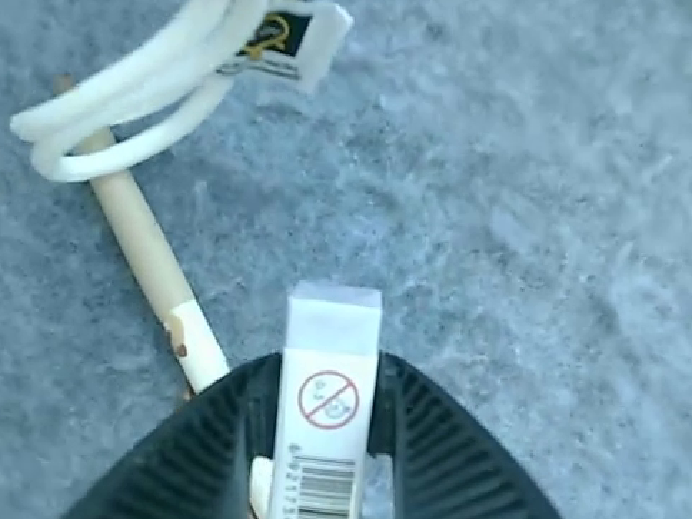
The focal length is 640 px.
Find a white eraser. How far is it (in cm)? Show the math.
Pixel: (325, 455)
Edges: (275, 433), (366, 444)
Apparent size = sqrt((366 - 275)^2 + (444 - 433)^2) = 92 px
Physical size ≈ 1.5 cm
Depth = focal length * physical size / apparent size = 640 * 1.5 / 92 = 10.4 cm
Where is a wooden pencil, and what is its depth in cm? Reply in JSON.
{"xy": [147, 259], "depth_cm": 16.4}
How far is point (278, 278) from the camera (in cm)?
17.1
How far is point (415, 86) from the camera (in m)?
0.17
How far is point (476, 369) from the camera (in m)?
0.17
